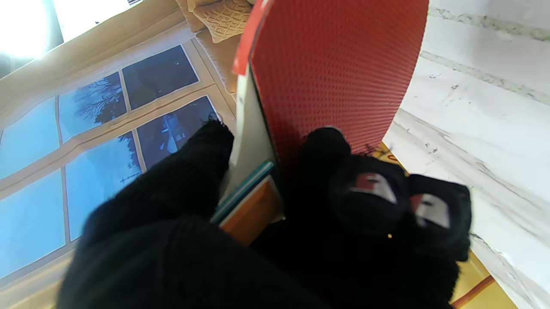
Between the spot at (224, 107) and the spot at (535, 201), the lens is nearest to the spot at (535, 201).
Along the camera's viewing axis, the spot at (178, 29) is 82.8 cm out.
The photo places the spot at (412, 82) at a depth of 30.5 cm.
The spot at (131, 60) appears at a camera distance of 78.0 cm.
